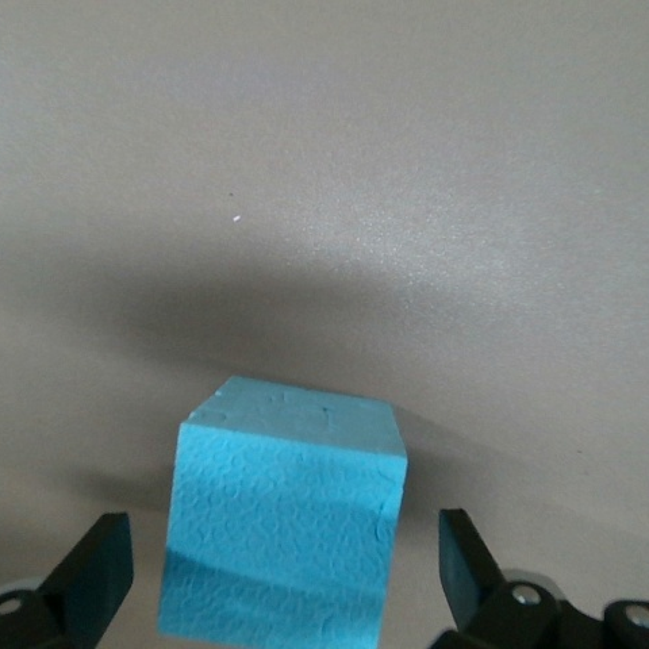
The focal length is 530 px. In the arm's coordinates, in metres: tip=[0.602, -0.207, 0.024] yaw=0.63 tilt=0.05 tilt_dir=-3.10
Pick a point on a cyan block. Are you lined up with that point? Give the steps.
Cyan block: pixel (283, 529)
Going straight down, the gripper lands at: (286, 517)
Gap right in the image ≈ 0.003 m
Gap up in the image ≈ 0.015 m (measured in the arm's xy plane; from this camera angle, the point appears below the landing spot)
Image right, in the arm's axes = (cos(yaw), sin(yaw)) = (cos(0.63), sin(0.63)) = (0.808, 0.589)
Image up, in the arm's axes = (-sin(yaw), cos(yaw)) = (-0.589, 0.808)
Move = gap right × image right + gap up × image up = 0.003 × (0.808, 0.589) + 0.015 × (-0.589, 0.808) = (-0.006, 0.014) m
Goal = tip + move = (0.602, -0.207) + (-0.006, 0.014) = (0.596, -0.193) m
Length of the move = √((-0.006)² + 0.014²) = 0.015 m
Lined up (within 0.02 m)? 0.015 < 0.02, so yes
